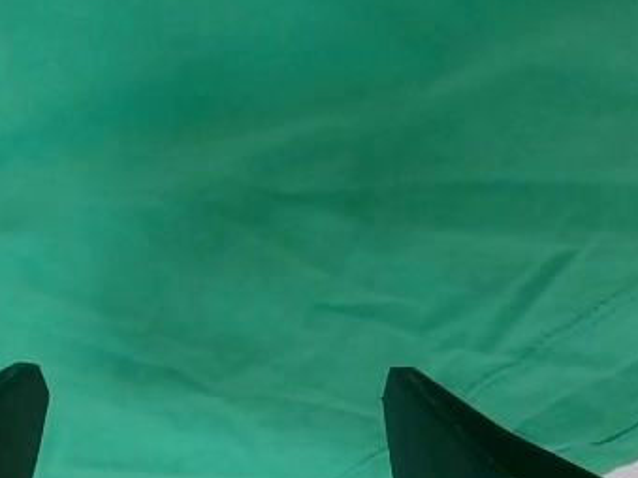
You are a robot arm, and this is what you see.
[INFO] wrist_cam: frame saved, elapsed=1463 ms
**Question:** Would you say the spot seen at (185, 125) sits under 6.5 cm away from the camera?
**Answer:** No.

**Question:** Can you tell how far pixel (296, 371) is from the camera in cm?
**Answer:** Pixel (296, 371) is at a depth of 18.7 cm.

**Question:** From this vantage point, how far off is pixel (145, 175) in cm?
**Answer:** Along the camera's viewing axis, pixel (145, 175) is 15.0 cm out.

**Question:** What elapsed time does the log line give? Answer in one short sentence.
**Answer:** The elapsed time is 1463 ms.

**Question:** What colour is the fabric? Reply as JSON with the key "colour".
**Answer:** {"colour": "green"}

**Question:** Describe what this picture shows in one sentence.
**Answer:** A close view of wrinkled green fabric with stitched lines at the lower right, and two dark gripper fingers at the bottom edge.

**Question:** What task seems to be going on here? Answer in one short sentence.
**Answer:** The gripper seems to be handling or about to handle a piece of cloth.

